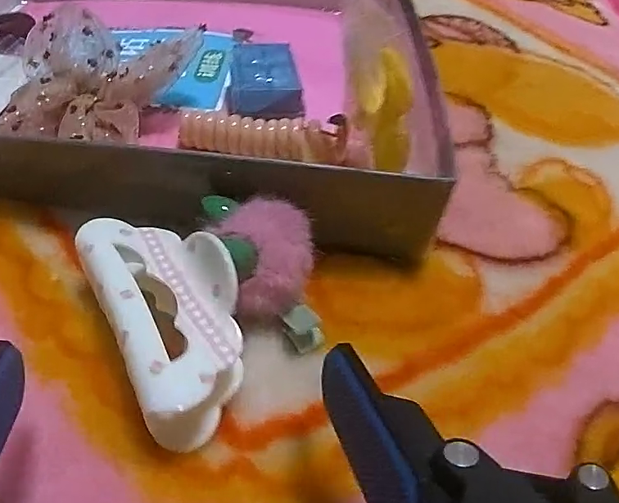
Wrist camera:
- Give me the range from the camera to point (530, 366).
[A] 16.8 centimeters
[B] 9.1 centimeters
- [A]
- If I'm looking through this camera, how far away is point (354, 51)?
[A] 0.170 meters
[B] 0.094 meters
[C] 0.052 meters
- [A]
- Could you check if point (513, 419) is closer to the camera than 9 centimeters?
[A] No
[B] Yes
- [A]
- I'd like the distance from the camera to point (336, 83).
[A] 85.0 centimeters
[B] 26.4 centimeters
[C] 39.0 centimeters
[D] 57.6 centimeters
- [B]
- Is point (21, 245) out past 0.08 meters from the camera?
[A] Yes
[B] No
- [A]
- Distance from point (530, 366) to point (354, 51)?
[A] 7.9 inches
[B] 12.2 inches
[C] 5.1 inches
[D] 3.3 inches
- [C]
